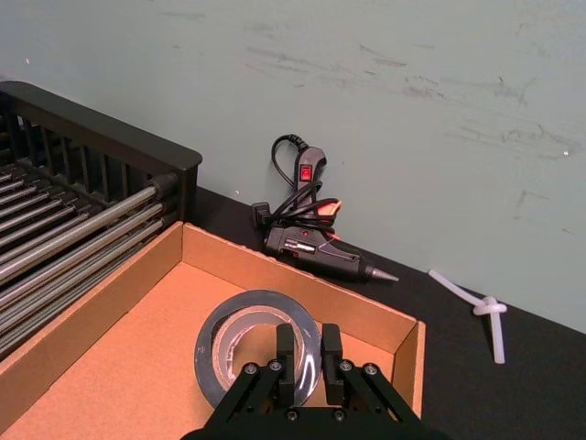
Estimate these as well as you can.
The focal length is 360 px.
point (77, 324) camera range: 209 mm
depth to point (471, 362): 283 mm
depth separation point (37, 368) to point (212, 236): 94 mm
